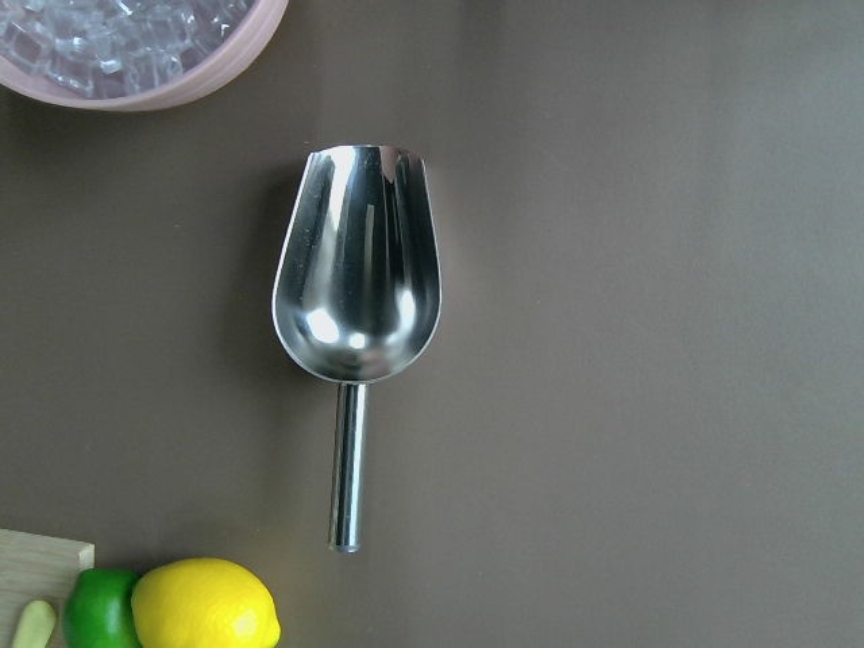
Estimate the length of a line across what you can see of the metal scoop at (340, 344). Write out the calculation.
Actual span ≈ 7.9 cm
Endpoints: (277, 331), (413, 359)
Apparent span = sqrt((413 - 277)^2 + (359 - 331)^2) = 139 px
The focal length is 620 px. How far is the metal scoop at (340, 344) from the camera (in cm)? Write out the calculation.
Distance = focal length * actual span / apparent span = 620 * 7.9 / 139 = 35.2 cm
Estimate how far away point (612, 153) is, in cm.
38.3
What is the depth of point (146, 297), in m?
0.406
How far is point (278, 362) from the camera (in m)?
0.404
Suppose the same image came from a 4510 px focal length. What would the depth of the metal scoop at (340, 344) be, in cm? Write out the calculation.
Distance = focal length * actual span / apparent span = 4510 * 7.9 / 139 = 256.3 cm
